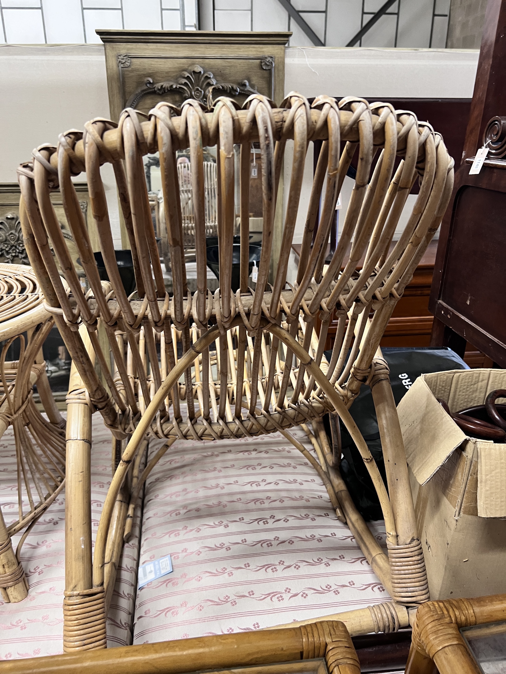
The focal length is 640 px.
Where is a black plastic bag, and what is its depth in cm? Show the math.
Position in the image: (369, 425)
Edge pixels: (349, 491), (420, 348)
Apparent size = √((420 - 349)² + (491 - 348)²) = 160 px
Real size ≈ 36.8 cm
Depth = focal length · real size / apparent size = 640 · 36.8 / 160 = 147.2 cm
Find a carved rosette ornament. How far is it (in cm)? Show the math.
Position in the image: (196, 85)
Edge pixels: (130, 96), (270, 68)
Apparent size = √((270 - 130)² + (96 - 68)²) = 143 px
Real size ≈ 43.3 cm
Depth = focal length · real size / apparent size = 640 · 43.3 / 143 = 193.8 cm
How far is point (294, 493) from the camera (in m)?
1.43
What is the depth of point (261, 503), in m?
1.39
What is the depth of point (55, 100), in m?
1.97
